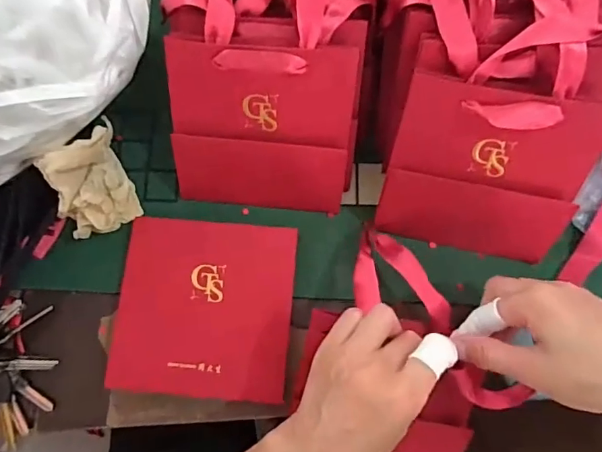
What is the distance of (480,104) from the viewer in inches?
12.95

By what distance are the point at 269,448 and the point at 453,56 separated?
28.5 cm

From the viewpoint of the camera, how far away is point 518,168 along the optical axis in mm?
354

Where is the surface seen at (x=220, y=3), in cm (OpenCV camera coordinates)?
(-5.7, -15.6, 33.0)

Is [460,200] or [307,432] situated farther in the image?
[460,200]

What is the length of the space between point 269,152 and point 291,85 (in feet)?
0.189

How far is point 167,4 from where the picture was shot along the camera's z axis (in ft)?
1.136

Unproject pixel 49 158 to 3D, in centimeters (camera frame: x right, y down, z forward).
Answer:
(-19.0, -5.1, 35.1)

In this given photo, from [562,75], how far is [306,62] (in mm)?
170

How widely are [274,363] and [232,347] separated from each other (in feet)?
0.116

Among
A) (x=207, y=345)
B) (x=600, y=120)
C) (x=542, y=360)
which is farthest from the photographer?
(x=207, y=345)

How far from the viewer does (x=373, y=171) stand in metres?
0.426

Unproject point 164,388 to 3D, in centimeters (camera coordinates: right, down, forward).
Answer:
(-10.7, 12.8, 36.8)

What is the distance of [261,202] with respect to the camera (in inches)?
16.18

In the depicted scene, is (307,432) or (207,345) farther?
(207,345)

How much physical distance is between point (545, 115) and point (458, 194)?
8.5 centimetres

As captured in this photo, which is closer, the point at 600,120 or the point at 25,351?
the point at 600,120

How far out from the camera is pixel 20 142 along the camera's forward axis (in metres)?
0.327

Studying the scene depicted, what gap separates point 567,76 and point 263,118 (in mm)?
211

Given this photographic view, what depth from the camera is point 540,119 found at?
0.324 m

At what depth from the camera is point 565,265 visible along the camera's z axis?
397 mm

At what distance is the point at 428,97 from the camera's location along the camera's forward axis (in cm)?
33.5

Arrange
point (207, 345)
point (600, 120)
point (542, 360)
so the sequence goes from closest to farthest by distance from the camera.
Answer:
1. point (542, 360)
2. point (600, 120)
3. point (207, 345)
